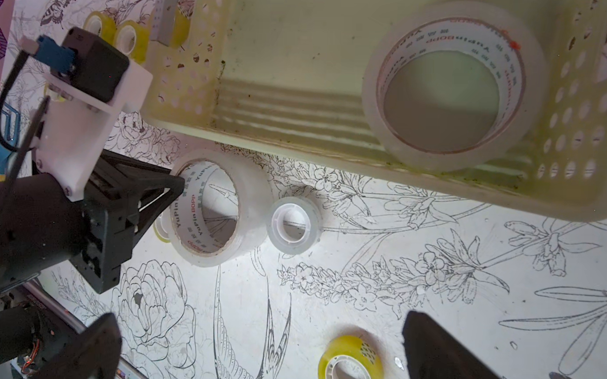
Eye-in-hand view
the point at x=113, y=195 distance from lens:
17.9 cm
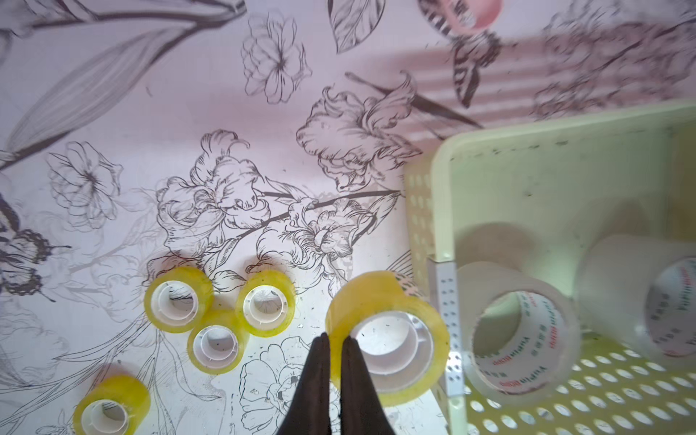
the point at x=68, y=59 distance from lens:
18.0 cm
